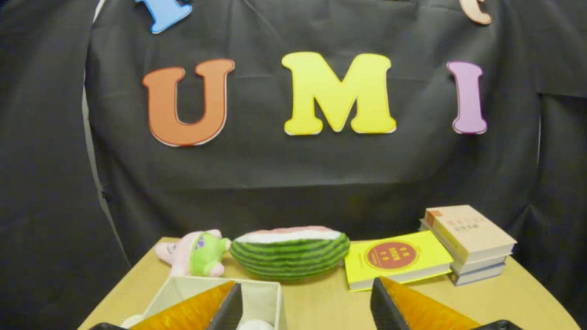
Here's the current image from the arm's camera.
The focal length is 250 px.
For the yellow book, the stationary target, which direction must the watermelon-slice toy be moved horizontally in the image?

right

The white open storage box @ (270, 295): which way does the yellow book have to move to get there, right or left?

left

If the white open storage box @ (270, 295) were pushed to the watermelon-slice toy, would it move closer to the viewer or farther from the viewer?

farther

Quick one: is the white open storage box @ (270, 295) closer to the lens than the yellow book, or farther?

closer

